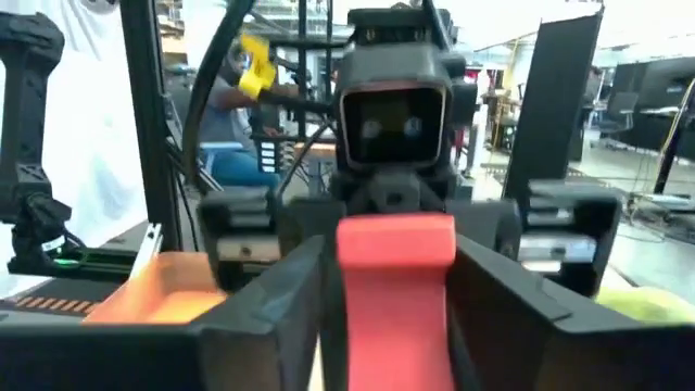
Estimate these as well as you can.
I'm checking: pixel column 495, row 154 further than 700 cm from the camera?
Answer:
no
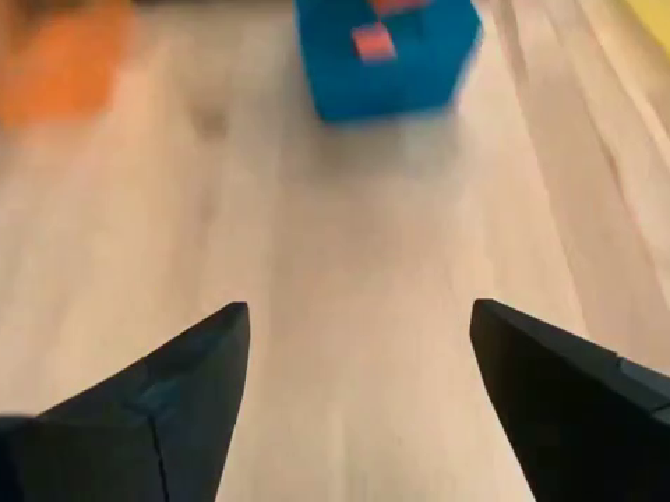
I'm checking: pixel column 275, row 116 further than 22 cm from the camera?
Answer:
yes
